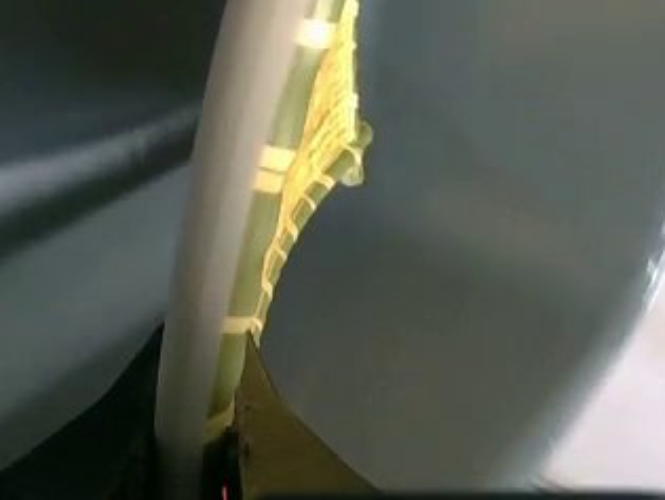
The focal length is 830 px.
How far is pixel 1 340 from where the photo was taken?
247 mm

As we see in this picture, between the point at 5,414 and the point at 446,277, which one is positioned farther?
the point at 446,277

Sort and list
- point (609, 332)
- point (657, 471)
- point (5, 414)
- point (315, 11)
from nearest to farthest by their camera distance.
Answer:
point (315, 11) < point (5, 414) < point (609, 332) < point (657, 471)

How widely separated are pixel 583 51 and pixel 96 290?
0.622 feet

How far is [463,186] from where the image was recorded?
1.144ft

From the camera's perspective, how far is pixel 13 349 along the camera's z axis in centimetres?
25.2

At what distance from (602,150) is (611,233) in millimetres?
33

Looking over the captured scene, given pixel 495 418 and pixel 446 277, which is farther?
pixel 446 277

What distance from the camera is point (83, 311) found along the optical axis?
0.896 feet

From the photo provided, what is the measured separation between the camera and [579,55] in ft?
1.00

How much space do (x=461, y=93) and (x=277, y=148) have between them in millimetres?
266

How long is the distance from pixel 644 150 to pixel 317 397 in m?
0.15

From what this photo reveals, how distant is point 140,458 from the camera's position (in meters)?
0.09

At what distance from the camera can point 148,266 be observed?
29.5 centimetres

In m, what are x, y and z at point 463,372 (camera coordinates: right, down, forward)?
(0.047, 0.045, 0.310)

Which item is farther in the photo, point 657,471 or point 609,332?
point 657,471

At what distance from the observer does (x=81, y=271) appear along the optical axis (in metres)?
0.27

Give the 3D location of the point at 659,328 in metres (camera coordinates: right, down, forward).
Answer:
(0.298, 0.072, 0.800)

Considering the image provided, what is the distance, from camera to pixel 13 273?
240 mm

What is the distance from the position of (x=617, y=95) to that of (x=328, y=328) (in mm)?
132

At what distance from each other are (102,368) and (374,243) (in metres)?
0.12

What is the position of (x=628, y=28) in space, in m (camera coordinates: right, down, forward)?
(0.099, -0.075, 0.292)

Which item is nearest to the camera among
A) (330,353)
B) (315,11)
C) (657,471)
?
(315,11)
